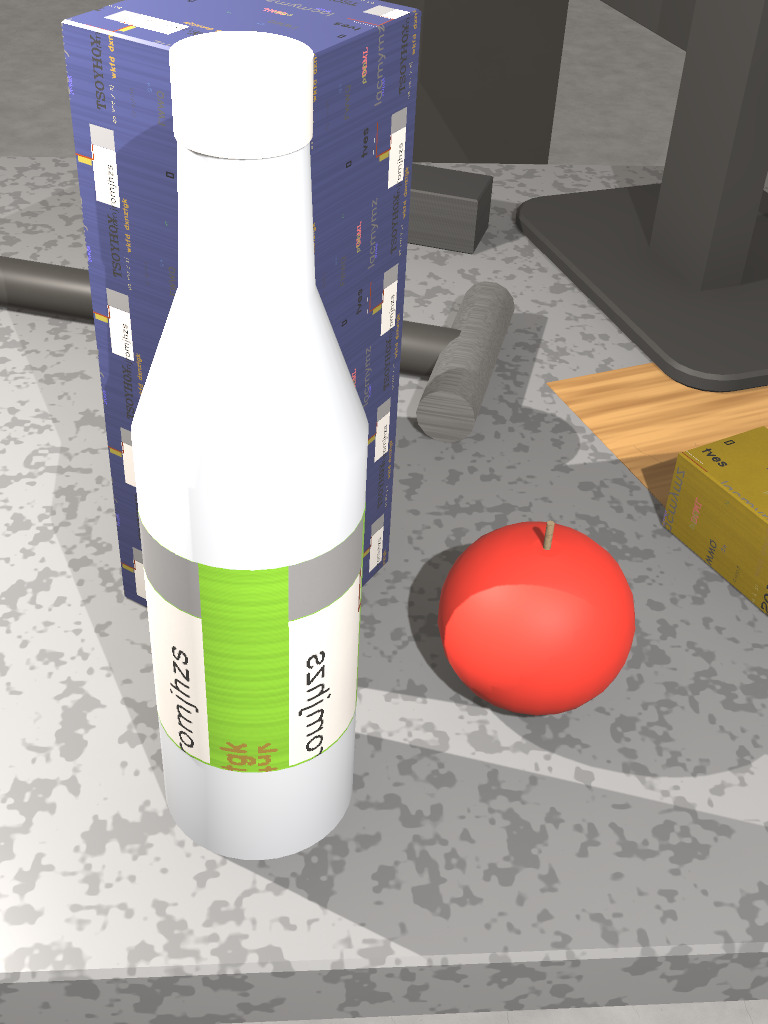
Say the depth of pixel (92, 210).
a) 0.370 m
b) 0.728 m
a
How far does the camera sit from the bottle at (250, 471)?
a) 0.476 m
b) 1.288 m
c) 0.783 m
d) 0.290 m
d
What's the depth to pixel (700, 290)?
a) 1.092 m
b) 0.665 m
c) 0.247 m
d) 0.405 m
b
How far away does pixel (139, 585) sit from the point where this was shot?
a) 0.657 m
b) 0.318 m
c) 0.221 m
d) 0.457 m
d
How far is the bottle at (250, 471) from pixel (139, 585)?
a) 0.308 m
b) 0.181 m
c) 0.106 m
b
